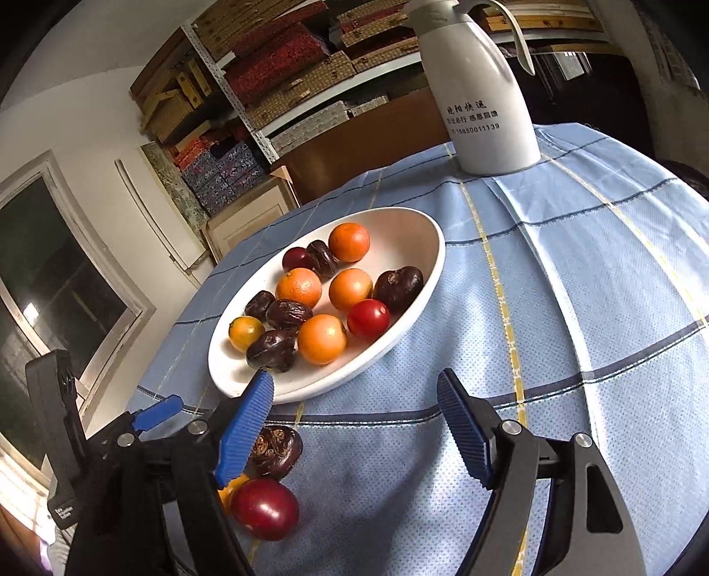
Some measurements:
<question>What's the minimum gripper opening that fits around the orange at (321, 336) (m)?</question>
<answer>The orange at (321, 336) has a width of 0.04 m.</answer>
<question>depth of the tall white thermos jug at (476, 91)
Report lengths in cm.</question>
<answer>Along the camera's viewing axis, the tall white thermos jug at (476, 91) is 25 cm out.</answer>
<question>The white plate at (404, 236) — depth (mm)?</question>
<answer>The distance between the lens and the white plate at (404, 236) is 277 mm.</answer>
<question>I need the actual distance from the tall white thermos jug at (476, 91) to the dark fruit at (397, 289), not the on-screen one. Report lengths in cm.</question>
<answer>The Euclidean distance from the tall white thermos jug at (476, 91) to the dark fruit at (397, 289) measures 30 cm.</answer>
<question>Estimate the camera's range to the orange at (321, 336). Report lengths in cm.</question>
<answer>The orange at (321, 336) sits 19 cm from the camera.</answer>
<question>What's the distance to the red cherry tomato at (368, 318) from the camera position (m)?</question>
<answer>The red cherry tomato at (368, 318) sits 0.19 m from the camera.</answer>
